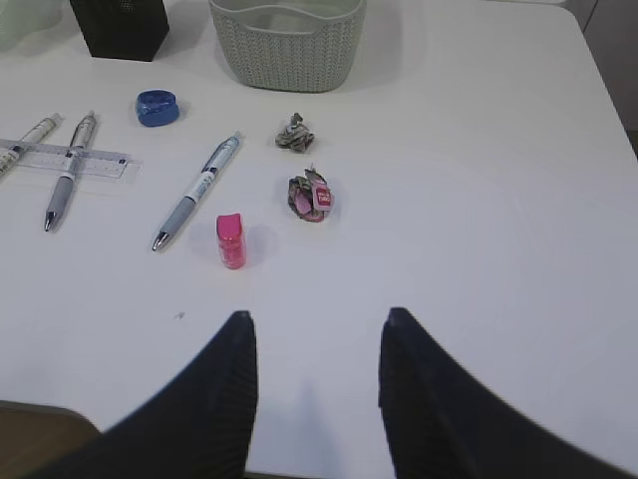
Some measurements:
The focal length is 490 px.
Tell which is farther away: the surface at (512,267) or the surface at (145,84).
the surface at (145,84)
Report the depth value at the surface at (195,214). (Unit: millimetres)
about 424 mm
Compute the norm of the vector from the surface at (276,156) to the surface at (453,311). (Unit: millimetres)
about 218 mm
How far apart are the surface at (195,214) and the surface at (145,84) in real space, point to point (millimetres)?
about 201 mm
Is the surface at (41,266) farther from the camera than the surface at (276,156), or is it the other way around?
the surface at (276,156)
